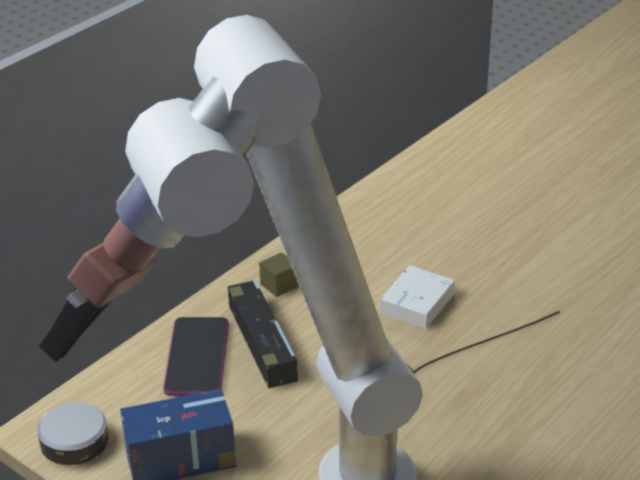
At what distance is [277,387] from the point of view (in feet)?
5.819

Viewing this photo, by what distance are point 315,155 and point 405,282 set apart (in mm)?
650

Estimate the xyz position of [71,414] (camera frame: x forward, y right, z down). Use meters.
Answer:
(1.686, -0.309, 0.217)

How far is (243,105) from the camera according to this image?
3.923 feet

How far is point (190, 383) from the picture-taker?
1.770 metres

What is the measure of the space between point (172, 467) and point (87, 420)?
131 millimetres

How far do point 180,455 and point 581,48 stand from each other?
1.274 metres

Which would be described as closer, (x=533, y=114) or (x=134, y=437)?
(x=134, y=437)

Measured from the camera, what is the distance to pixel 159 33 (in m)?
2.149

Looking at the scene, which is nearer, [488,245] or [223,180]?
[223,180]

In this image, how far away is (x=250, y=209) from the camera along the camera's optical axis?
2.521 metres

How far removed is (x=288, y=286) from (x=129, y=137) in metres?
0.745

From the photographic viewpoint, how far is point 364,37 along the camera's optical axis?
8.535 feet

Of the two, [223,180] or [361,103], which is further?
[361,103]

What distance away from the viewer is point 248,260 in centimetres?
200.0

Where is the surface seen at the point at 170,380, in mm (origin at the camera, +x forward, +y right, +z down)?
(1775, -196, 184)

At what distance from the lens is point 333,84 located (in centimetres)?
257.9
